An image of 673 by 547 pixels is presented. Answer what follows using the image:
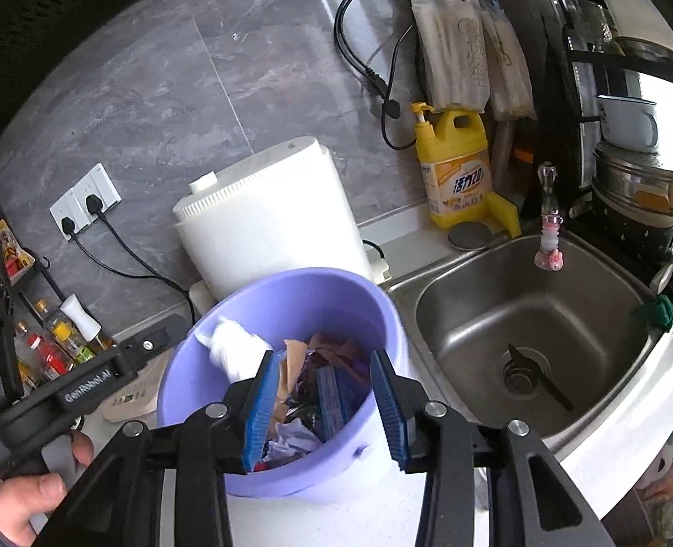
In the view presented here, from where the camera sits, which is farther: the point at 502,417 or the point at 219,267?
the point at 502,417

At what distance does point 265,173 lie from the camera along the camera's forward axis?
0.835 ft

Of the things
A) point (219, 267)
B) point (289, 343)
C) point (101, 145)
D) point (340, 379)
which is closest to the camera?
point (289, 343)

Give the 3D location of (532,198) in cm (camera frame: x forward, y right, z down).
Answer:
(47.6, 40.1, -15.4)

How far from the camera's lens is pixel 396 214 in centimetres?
55.0

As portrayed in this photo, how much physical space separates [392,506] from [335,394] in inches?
5.09

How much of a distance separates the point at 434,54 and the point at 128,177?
0.570 metres

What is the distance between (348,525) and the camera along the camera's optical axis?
19.6 centimetres

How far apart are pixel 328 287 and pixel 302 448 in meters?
0.138

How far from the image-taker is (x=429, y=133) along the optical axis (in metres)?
0.425

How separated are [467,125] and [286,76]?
323mm

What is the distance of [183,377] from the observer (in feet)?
0.698

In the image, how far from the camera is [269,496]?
11.3cm

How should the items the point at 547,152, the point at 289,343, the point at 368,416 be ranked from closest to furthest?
the point at 368,416, the point at 289,343, the point at 547,152

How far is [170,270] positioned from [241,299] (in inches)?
13.45

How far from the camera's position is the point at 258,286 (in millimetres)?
267

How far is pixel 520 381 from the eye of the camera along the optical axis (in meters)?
0.403

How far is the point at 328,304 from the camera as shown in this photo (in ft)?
0.872

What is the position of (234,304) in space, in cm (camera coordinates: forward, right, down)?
(26.3, -9.8, 3.0)

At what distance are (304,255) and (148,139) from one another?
0.365 metres

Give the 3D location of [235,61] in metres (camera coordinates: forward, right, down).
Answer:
(0.355, -0.159, -0.347)

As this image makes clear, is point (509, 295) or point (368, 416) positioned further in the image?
point (509, 295)

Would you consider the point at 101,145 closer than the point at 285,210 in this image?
No
